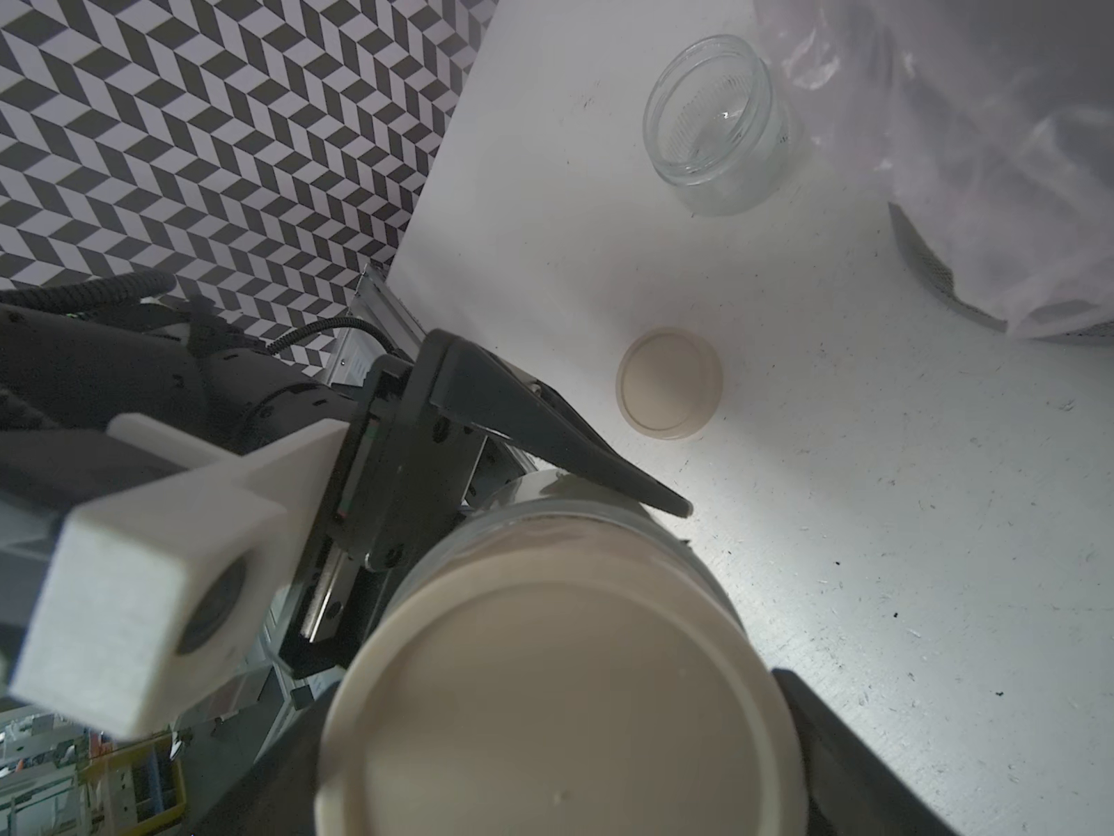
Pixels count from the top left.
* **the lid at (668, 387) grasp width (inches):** 3.1
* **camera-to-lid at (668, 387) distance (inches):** 14.0
